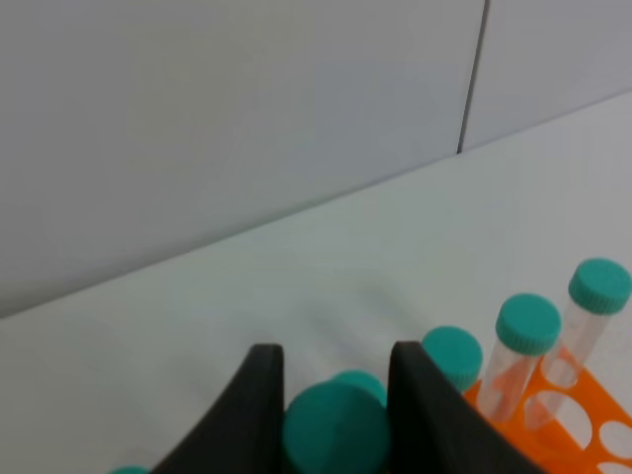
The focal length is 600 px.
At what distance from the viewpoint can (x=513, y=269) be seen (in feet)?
1.446

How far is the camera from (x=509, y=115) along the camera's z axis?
0.532 meters

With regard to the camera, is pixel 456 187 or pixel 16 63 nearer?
pixel 16 63

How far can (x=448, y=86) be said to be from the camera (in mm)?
494

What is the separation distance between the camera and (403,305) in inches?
15.98

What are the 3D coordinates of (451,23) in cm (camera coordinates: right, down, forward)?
(9.9, -15.5, 44.4)

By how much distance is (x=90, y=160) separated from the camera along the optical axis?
37.5 cm

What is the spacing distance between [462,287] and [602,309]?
0.177m

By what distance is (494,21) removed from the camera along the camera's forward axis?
456mm

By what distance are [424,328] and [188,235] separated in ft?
0.610

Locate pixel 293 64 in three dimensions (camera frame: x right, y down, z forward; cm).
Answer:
(-1.6, -11.5, 40.8)

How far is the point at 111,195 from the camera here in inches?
15.64

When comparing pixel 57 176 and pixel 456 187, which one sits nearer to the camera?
pixel 57 176

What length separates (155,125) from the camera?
1.259 ft

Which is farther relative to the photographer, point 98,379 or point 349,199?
point 349,199

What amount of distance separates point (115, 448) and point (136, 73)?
0.212 m

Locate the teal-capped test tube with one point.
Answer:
[336,430]

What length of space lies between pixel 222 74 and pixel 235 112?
30 mm
